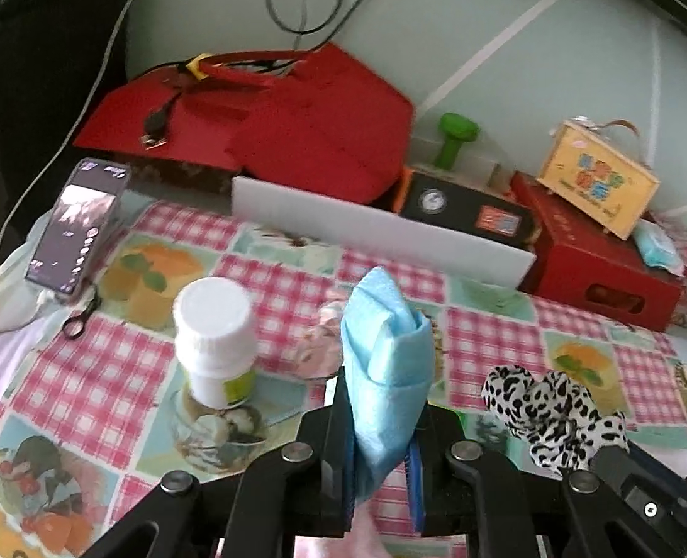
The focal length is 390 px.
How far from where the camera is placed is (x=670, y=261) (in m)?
0.512

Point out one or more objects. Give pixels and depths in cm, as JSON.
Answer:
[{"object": "white tray", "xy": [382, 231], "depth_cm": 47.5}, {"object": "patterned tablecloth", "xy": [501, 300], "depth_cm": 43.4}, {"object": "phone", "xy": [76, 231], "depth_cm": 33.6}, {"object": "white pill bottle", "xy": [214, 344], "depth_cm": 22.0}, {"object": "folded light-blue face mask", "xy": [385, 350], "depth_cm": 7.8}]

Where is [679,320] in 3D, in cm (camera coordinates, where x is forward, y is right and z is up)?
(61.4, 74.2, -9.4)

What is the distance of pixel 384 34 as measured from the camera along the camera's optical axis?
1.917ft

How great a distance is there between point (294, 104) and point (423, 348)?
430mm

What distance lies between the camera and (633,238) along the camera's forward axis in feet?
1.922

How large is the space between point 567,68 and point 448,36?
0.233 metres

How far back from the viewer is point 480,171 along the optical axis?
705 mm

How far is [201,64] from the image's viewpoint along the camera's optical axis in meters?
0.474

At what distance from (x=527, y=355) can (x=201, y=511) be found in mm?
390

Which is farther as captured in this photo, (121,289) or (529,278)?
(529,278)

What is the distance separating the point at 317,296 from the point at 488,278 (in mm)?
243

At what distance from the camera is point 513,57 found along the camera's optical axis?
1.847 feet

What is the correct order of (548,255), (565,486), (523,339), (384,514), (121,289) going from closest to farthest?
1. (565,486)
2. (384,514)
3. (121,289)
4. (523,339)
5. (548,255)

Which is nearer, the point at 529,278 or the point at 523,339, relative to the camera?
the point at 523,339

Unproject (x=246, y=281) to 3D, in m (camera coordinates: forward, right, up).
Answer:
(0.381, -0.097, -0.003)

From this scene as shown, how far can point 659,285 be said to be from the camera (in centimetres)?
51.1

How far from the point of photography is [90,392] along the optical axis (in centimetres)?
25.8
